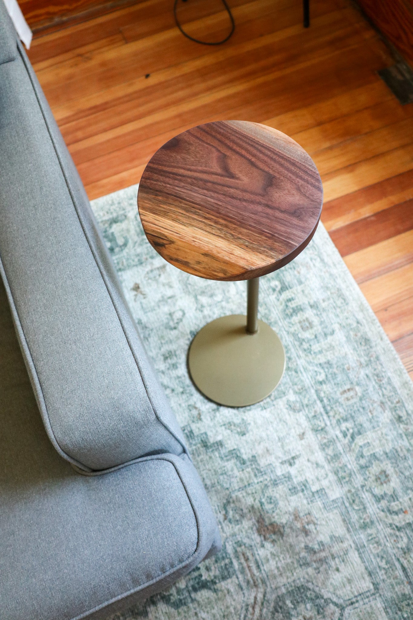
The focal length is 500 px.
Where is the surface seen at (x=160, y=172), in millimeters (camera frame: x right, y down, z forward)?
(-86, -258, 931)

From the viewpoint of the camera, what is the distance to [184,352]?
140 centimetres

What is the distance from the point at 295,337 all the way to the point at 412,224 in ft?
1.77

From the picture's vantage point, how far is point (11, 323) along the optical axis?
1.04m

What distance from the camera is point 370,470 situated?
1211 millimetres

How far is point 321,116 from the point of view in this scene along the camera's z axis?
1.75 m

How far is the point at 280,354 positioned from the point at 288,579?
54 cm

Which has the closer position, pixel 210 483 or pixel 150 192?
pixel 150 192

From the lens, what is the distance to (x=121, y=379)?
0.78m

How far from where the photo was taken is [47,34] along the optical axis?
6.84 ft

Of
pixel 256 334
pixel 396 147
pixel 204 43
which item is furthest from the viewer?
pixel 204 43

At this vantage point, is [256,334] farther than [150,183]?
Yes

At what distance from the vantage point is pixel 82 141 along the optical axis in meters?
1.81

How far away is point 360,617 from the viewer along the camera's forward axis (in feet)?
3.53

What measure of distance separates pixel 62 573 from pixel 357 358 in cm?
89

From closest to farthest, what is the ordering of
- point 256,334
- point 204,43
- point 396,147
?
point 256,334, point 396,147, point 204,43

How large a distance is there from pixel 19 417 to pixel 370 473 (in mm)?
824

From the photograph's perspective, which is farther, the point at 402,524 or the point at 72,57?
the point at 72,57

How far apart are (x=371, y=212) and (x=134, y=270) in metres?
0.77

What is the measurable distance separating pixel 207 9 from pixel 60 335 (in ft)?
5.89

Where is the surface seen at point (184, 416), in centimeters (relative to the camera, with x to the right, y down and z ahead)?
(-6, 28, 131)

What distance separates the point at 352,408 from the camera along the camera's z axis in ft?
4.21

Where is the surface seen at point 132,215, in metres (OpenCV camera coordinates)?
(-0.24, -0.31, 1.60)
